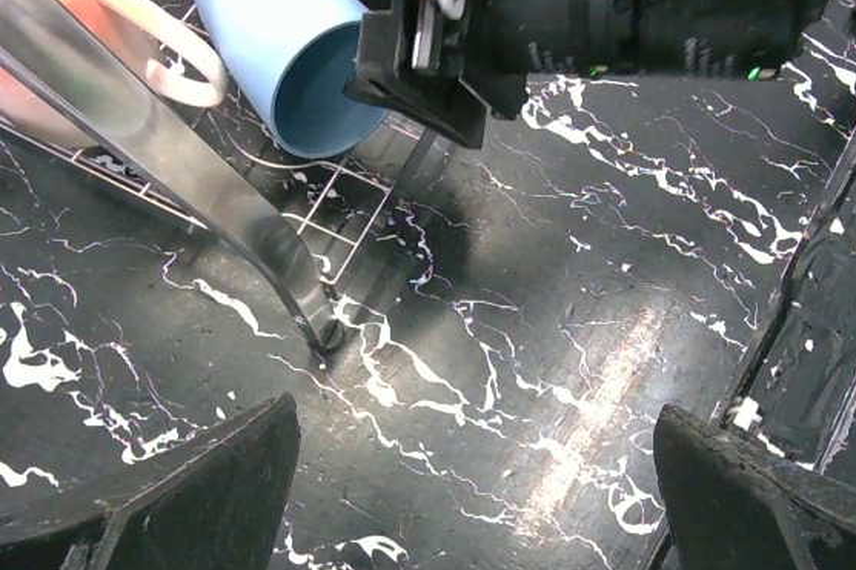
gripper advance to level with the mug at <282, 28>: 0.194 m
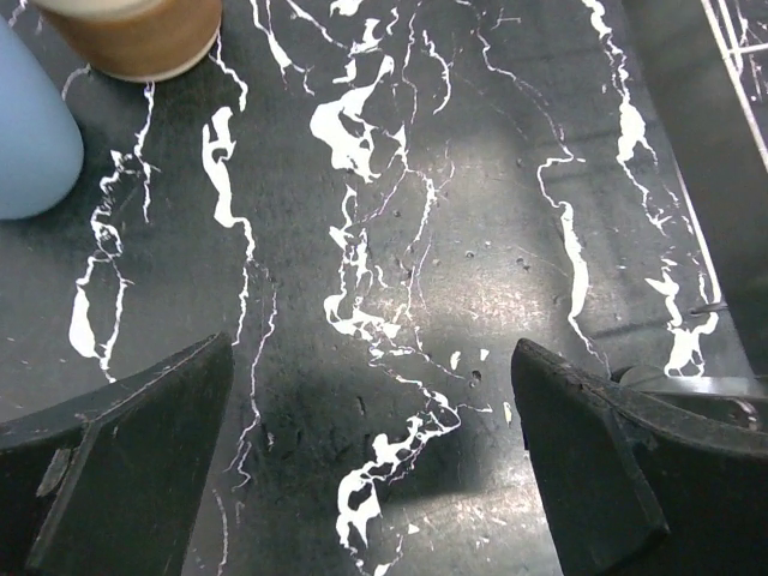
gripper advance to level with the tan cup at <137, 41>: 0.098 m
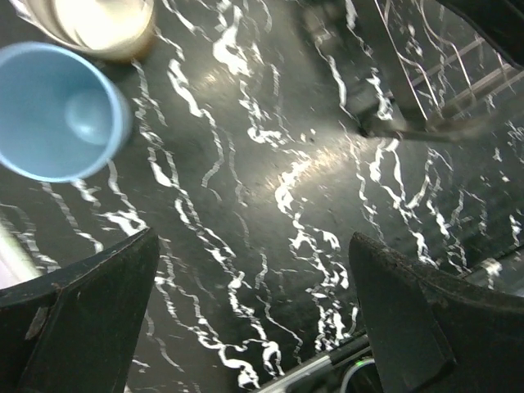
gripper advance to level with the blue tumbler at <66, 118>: 0.149 m
